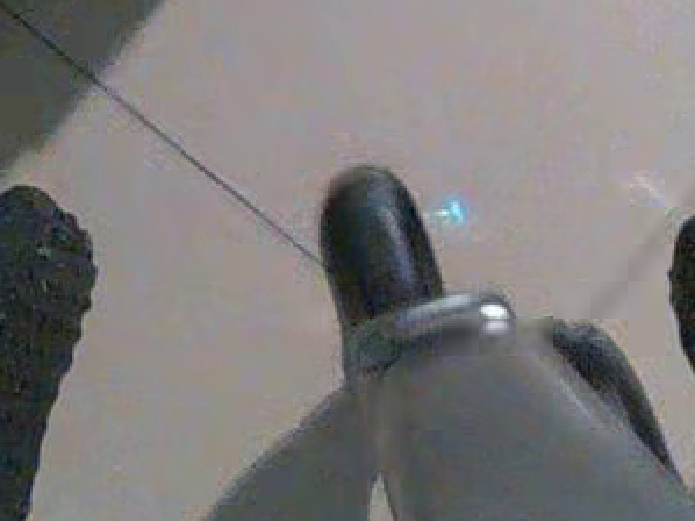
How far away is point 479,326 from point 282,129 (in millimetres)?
340

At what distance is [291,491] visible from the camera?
2.186 ft

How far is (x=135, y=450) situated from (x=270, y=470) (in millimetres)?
95

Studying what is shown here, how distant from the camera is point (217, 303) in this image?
2.128 ft

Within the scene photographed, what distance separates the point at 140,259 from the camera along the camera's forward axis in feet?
2.107

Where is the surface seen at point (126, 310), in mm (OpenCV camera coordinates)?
(-152, 34, 647)

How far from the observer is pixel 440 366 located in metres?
0.300

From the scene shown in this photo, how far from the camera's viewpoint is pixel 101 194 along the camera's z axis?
2.080ft

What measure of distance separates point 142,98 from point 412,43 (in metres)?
0.185

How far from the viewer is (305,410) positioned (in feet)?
2.163

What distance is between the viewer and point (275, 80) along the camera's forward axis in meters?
0.625

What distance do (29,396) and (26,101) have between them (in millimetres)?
577

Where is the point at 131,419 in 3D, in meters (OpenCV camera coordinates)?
(-0.151, 0.110, 0.659)

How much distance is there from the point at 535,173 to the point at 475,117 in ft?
0.184

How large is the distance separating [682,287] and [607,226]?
0.561 metres

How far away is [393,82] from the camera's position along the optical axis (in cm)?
62.9

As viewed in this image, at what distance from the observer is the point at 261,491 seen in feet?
2.185

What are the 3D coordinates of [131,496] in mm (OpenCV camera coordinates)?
(-151, 163, 666)
